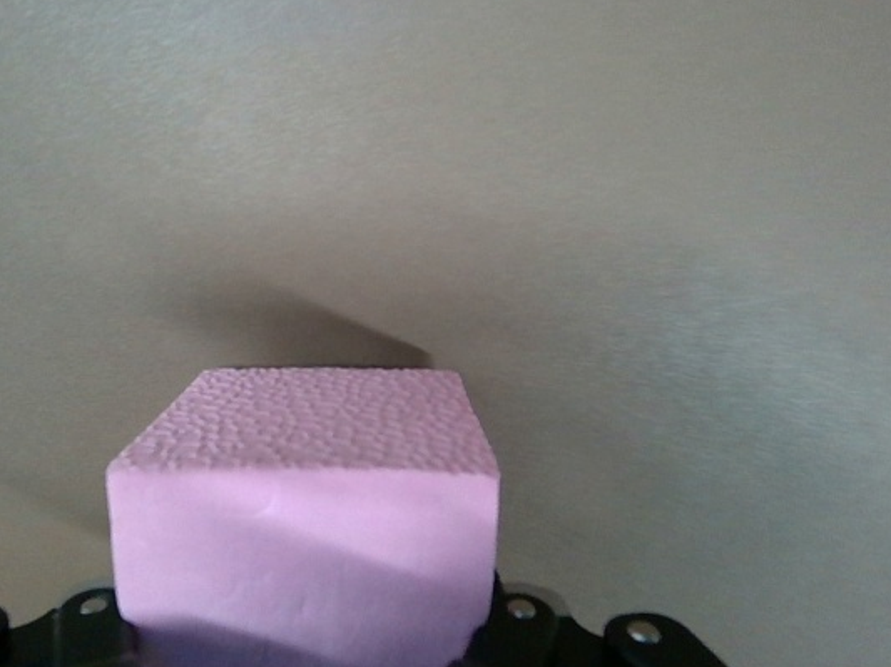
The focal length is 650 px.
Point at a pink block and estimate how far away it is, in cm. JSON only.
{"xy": [306, 512], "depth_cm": 10.1}
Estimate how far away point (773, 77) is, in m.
0.152
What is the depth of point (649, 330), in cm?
16.5
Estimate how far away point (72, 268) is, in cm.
16.2
